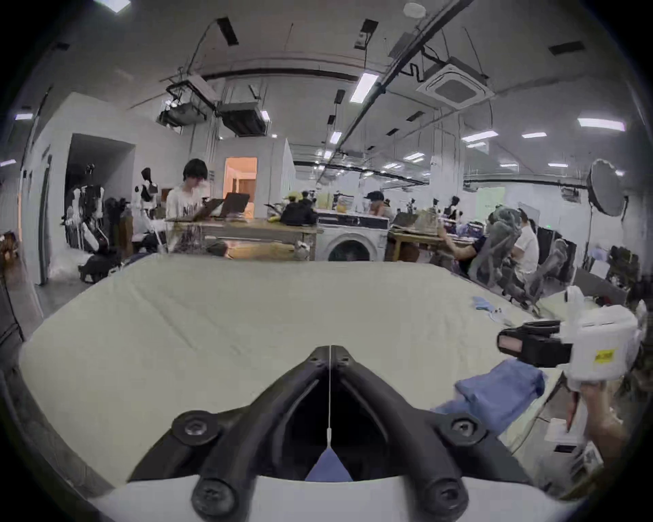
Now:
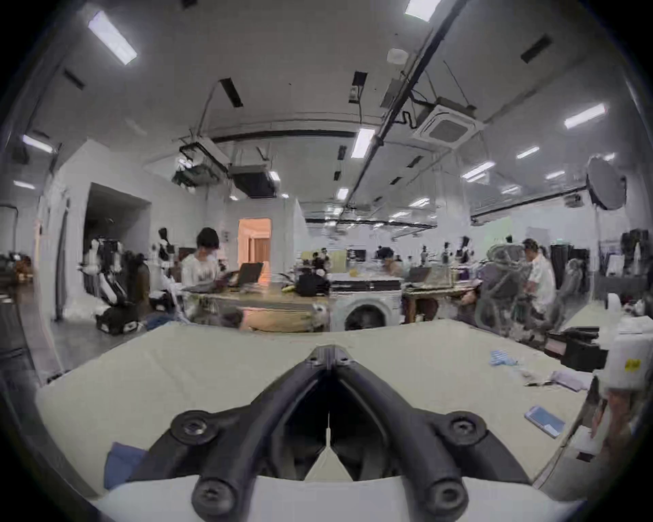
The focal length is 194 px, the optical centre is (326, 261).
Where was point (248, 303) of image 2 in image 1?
[232, 232]
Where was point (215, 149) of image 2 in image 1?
[205, 86]
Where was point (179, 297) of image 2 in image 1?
[161, 233]
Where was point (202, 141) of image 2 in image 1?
[191, 79]
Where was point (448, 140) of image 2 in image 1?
[453, 100]
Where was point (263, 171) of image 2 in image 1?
[254, 109]
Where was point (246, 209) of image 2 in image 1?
[233, 148]
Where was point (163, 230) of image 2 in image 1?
[147, 170]
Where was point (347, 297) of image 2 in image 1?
[333, 230]
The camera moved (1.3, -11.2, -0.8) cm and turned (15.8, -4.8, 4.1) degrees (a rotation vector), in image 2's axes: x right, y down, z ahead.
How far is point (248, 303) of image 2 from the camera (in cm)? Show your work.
Match in image 1: (232, 232)
Lens distortion: too large to triangulate
Depth by eye ≈ 118.9 cm
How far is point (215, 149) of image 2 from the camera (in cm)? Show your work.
Match in image 1: (205, 86)
Lens distortion: too large to triangulate
Depth by eye ≈ 335.4 cm
